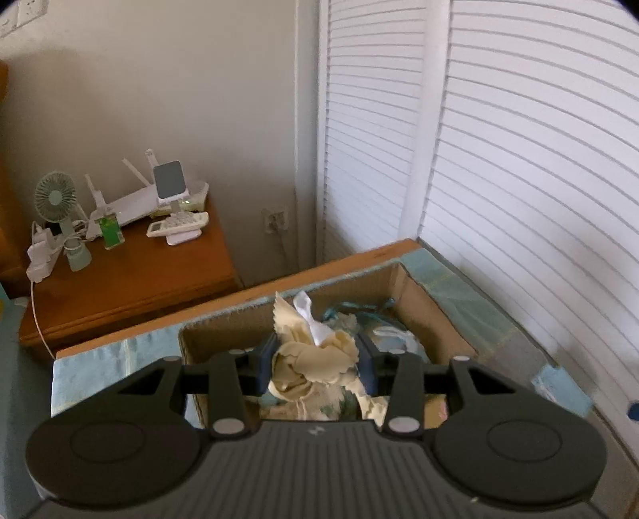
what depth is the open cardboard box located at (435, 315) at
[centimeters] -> Roughly 26.5 centimeters.
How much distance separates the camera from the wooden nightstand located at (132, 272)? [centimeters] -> Its depth is about 48.1 centimeters.
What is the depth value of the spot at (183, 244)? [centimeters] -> About 55.0 centimeters.
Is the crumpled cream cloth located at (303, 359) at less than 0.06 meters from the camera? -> no
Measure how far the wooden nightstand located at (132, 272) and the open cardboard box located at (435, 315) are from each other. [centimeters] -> Looks like 50.5 centimeters.
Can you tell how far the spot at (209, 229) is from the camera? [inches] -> 23.4 inches.
